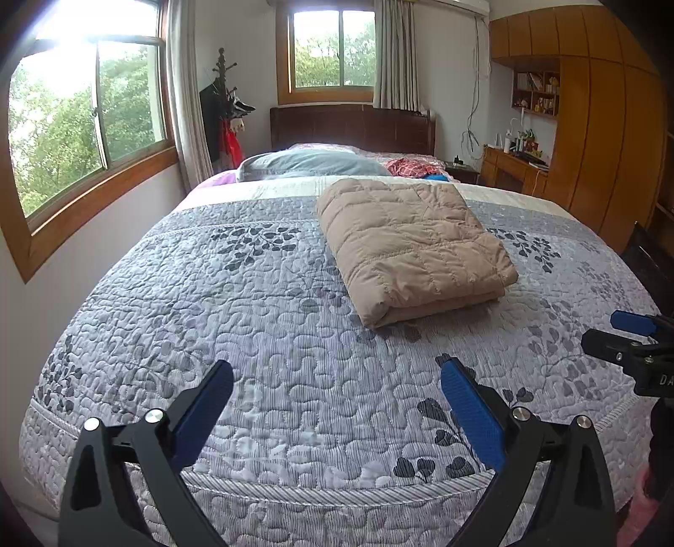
1. Guess how far the spot at pixel (291, 124) is from the lens.
1: 121.3 cm 2: 65.3 cm 3: 225.2 cm
3
2. Which one is more distant from the lens: the spot at pixel (347, 487) or the spot at pixel (394, 341)?
1: the spot at pixel (347, 487) 2: the spot at pixel (394, 341)
2
3. which is nearer, the spot at pixel (549, 267) or the spot at pixel (183, 463)
1: the spot at pixel (549, 267) 2: the spot at pixel (183, 463)
2
4. For this image, determine the depth of the spot at pixel (162, 167).
1: 131.2 cm 2: 92.7 cm
1
5. How far away from the viewer does the spot at pixel (403, 382) sit?
1: 7.4 cm 2: 45.3 cm 3: 13.6 cm 4: 24.8 cm
4
6. What is the direct line distance between the spot at pixel (162, 167) and the spot at pixel (549, 267)?
1: 372.3 cm 2: 108.2 cm 3: 200.7 cm
3
7. Please estimate how far the spot at pixel (183, 463) lies from the spot at pixel (403, 382).
1: 22.8 cm 2: 12.0 cm
1
